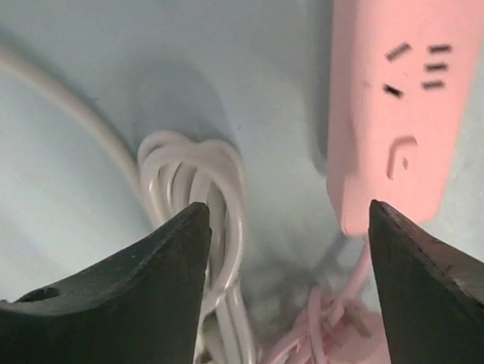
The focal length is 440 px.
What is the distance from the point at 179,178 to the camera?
0.599ft

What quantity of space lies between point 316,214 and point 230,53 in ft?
0.306

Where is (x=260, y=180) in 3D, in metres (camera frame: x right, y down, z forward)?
(0.009, -0.001, 0.208)

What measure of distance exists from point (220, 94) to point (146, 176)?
4.4 cm

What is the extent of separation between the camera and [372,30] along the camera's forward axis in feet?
0.403

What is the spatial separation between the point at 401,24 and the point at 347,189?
6.7cm

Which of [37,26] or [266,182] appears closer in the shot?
[37,26]

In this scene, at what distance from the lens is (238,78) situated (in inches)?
6.89

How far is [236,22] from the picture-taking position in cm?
16.0

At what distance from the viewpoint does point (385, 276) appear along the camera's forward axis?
0.370 feet

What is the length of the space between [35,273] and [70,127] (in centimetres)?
10.9

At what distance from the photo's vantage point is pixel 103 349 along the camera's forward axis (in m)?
0.064

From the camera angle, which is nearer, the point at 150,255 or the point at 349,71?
the point at 150,255

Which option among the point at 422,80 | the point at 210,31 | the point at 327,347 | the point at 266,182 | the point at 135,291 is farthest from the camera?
the point at 327,347

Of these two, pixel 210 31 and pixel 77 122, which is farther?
pixel 77 122

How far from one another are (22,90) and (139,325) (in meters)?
0.144

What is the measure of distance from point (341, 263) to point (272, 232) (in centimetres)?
4.4

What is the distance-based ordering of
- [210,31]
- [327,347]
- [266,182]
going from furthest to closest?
[327,347] → [266,182] → [210,31]

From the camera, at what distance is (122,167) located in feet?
0.678

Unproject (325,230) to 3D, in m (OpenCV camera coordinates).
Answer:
(0.044, 0.025, 0.227)

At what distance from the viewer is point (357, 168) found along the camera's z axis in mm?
157

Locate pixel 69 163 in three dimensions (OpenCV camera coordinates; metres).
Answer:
(-0.078, -0.009, 0.210)

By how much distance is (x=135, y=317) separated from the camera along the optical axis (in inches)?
2.96
